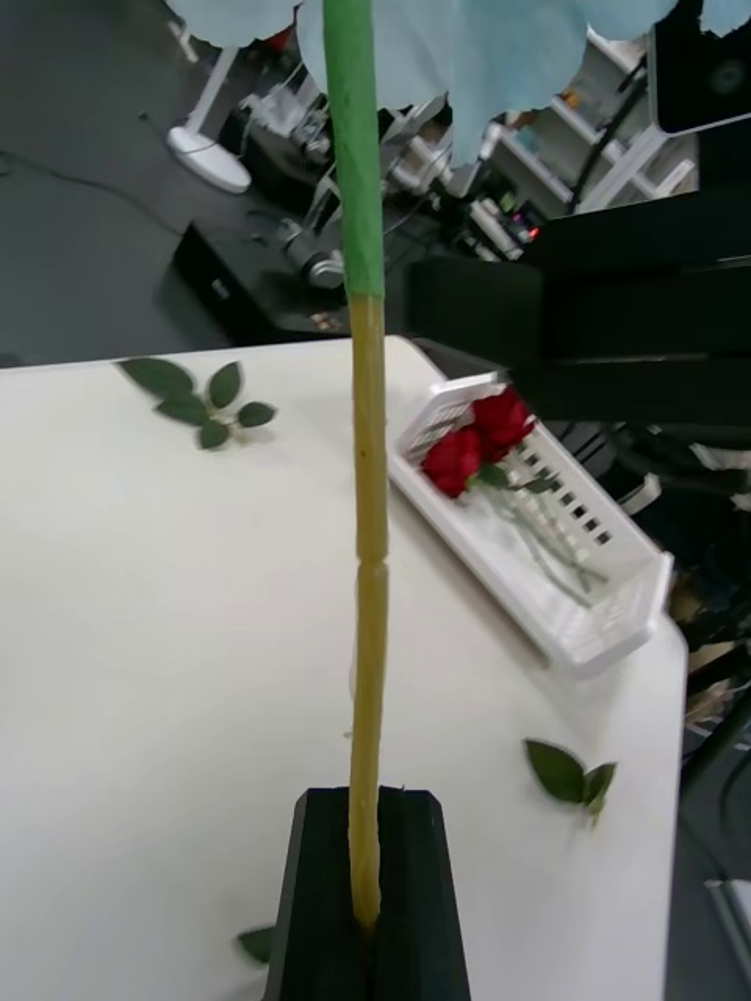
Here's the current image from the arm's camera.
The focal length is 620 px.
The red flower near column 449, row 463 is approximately eight centimetres in width.
